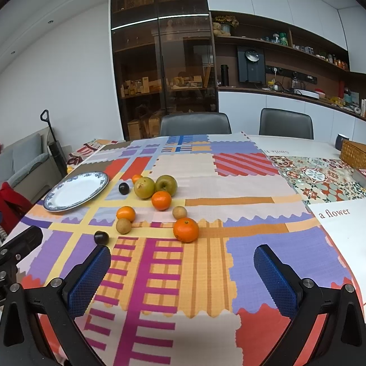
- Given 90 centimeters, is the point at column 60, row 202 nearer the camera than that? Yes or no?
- yes
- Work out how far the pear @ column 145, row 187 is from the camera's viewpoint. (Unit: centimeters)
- Its depth is about 36.6 centimeters.
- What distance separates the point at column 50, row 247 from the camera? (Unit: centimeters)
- 26.1 centimeters.
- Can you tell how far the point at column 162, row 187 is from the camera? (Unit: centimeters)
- 36.9 centimeters, roughly.
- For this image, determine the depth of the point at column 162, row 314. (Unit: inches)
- It's roughly 6.6 inches from the lens.
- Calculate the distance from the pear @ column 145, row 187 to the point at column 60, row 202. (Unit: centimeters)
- My estimate is 26.6 centimeters.
